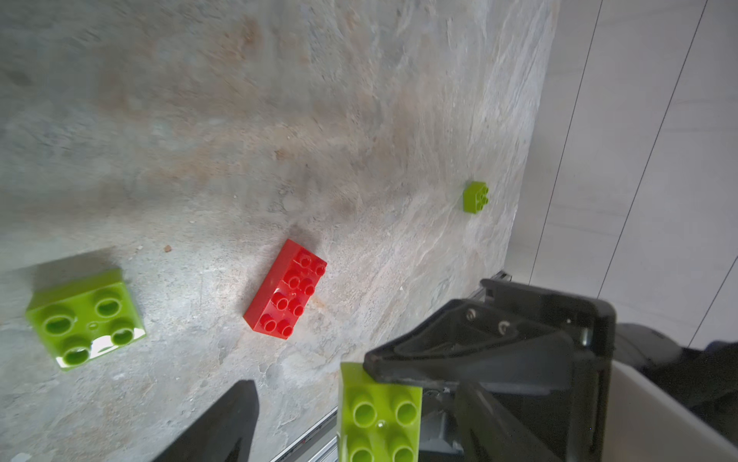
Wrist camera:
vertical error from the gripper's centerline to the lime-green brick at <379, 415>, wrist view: Down by 1.5cm.
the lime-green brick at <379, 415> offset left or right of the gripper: Right by 0.8cm.
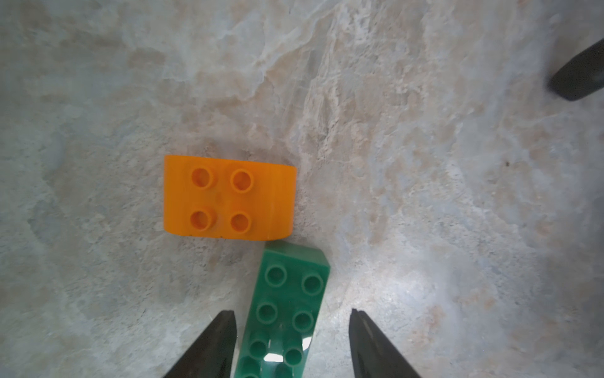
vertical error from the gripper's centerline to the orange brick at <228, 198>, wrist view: Up by 4.8cm.
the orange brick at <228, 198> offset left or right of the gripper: Left by 2.7cm.
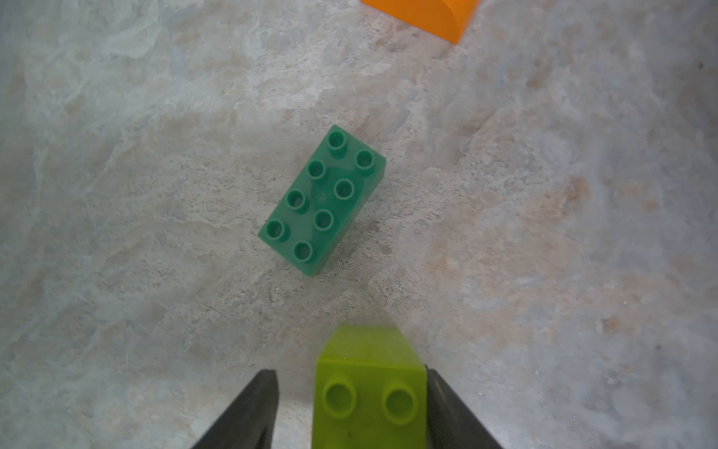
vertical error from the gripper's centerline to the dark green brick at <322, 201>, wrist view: Up by 5.1cm.
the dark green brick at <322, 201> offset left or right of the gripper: Left by 1.2cm.
